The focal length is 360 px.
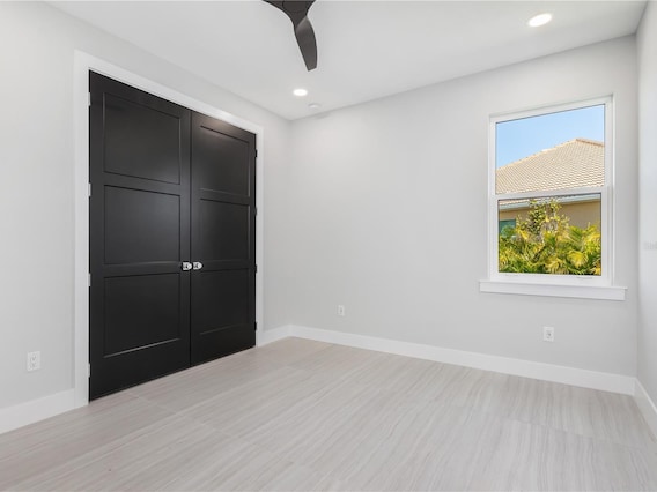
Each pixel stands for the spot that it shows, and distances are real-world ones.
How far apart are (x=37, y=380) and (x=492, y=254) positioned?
3555 millimetres

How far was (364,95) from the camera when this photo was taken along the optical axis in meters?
3.77

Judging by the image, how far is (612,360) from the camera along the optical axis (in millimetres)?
2820

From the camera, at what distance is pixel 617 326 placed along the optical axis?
2803 millimetres

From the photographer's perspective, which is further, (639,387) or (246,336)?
(246,336)

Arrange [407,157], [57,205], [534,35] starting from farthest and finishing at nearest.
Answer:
[407,157] > [534,35] > [57,205]

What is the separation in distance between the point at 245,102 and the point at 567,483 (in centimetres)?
390

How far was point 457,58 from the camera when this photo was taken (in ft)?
10.0

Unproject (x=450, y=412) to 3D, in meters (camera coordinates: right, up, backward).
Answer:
(0.81, -1.11, -2.46)

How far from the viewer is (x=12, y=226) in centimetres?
211

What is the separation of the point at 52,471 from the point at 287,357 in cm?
209

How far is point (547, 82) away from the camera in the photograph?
120 inches

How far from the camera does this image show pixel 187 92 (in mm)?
3199

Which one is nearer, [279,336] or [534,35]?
[534,35]

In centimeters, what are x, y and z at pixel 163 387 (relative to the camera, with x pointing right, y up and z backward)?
(-128, -110, -278)

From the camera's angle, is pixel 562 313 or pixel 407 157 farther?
pixel 407 157

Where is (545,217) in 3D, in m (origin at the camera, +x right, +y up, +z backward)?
(1.84, 0.24, -3.17)

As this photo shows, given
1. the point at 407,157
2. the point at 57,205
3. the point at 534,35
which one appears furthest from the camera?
the point at 407,157

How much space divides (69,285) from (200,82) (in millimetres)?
2086

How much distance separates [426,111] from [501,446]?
2865 mm

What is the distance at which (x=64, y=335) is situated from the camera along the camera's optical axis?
2.36 metres

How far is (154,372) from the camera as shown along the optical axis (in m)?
2.91

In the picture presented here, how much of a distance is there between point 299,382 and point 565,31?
130 inches
